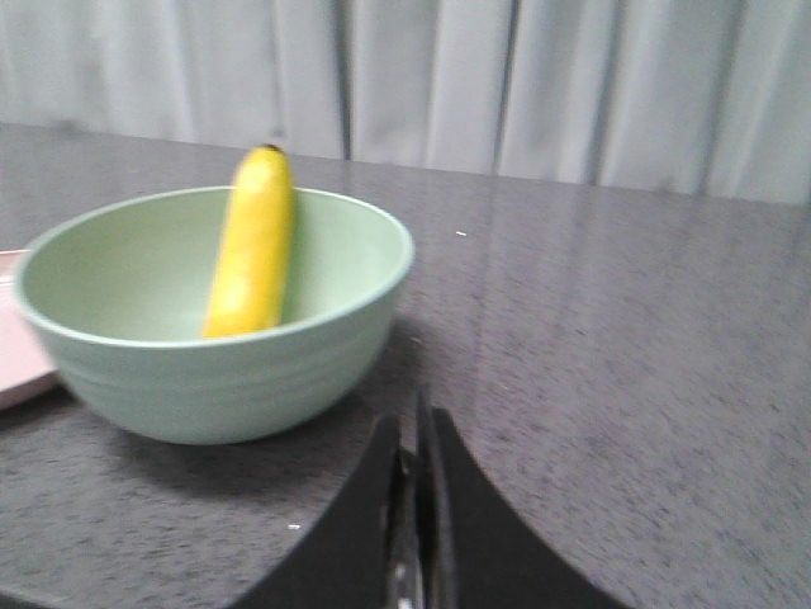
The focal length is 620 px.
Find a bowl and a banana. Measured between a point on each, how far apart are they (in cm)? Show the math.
Bowl: at (114, 284), depth ~ 37.4 cm
Banana: at (246, 298), depth ~ 35.2 cm
Gap in the image plane ~ 8.4 cm
Depth gap = 37.4 - 35.2 = 2.2 cm
Total distance = sqrt(gap in the image plane**2 + depth gap**2) = sqrt(8.4**2 + 2.2**2) = 8.7 cm
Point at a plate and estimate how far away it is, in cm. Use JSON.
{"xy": [20, 348], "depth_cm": 40.8}
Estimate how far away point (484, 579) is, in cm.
6.5
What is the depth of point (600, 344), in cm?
43.3
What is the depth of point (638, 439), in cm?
34.6
